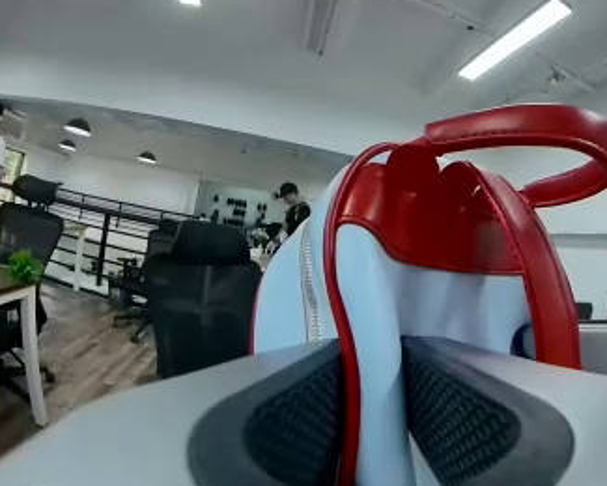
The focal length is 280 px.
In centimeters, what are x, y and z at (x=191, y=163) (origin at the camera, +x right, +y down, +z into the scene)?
(-236.7, -156.9, 578.4)

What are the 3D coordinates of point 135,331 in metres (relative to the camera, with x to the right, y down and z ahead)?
(-1.623, 0.862, 2.664)

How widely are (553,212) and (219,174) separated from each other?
5.790 meters

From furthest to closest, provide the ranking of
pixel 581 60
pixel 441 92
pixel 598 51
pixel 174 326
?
pixel 441 92 → pixel 581 60 → pixel 598 51 → pixel 174 326

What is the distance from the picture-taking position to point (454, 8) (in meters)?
1.793

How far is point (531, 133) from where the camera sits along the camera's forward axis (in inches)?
3.23

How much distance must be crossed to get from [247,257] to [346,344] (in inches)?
49.43

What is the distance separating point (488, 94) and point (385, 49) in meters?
1.546

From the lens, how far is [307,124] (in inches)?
124.99

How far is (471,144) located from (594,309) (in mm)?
3333

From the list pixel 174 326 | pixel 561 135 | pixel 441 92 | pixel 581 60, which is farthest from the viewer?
pixel 441 92

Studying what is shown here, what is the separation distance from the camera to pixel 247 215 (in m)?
5.751

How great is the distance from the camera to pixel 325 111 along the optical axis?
317.8cm

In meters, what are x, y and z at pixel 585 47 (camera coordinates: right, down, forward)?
(2.589, -1.836, 1.393)

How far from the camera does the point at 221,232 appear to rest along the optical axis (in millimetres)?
1271

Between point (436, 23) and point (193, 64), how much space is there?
9.268ft

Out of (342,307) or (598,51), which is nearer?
(342,307)

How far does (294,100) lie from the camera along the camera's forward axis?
3146mm

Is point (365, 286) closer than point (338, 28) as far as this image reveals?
Yes

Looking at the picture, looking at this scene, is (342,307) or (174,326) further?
(174,326)

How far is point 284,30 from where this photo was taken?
9.602 feet

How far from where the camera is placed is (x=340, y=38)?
270.7cm

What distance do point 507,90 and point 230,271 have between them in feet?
12.127
